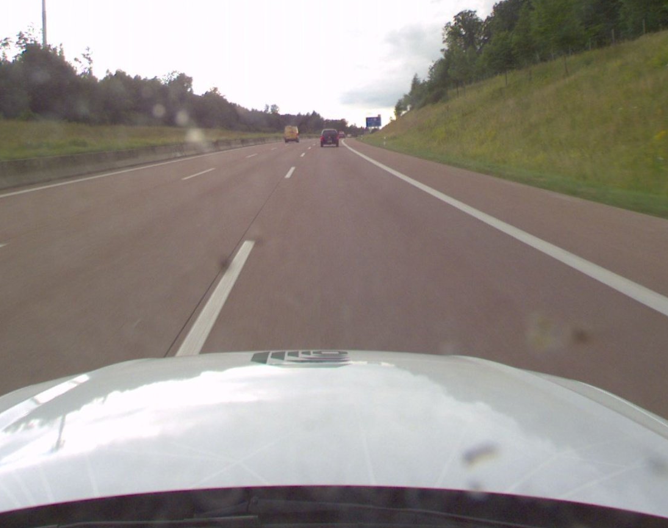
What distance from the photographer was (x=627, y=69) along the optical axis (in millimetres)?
30823

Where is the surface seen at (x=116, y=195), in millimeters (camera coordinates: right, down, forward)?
(-5532, -1693, 14585)

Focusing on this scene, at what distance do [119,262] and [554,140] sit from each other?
74.3 ft

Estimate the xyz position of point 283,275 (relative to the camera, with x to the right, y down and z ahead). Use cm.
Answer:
(-55, 10, 643)

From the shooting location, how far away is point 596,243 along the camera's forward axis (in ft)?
26.9

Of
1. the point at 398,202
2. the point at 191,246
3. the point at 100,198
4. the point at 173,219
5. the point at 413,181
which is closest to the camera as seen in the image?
the point at 191,246

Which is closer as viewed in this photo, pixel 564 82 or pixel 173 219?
pixel 173 219

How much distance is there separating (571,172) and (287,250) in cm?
1423

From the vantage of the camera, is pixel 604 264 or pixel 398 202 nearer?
pixel 604 264

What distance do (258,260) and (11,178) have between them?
1354 centimetres

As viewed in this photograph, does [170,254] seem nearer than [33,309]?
No

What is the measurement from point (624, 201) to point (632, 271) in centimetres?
615

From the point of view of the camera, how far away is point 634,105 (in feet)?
75.0

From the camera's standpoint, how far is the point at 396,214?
1094 centimetres

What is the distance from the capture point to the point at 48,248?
786 centimetres

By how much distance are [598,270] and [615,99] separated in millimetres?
22265

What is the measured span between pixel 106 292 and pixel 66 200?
351 inches

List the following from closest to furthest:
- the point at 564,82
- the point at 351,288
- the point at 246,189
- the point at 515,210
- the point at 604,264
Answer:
the point at 351,288, the point at 604,264, the point at 515,210, the point at 246,189, the point at 564,82

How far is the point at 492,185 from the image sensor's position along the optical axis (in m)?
16.1

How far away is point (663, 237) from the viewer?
8586 millimetres

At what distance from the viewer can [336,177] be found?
19385 mm

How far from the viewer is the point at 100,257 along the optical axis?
7.41m

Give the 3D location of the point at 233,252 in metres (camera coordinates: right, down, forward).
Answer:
(-1.28, -0.16, 7.52)
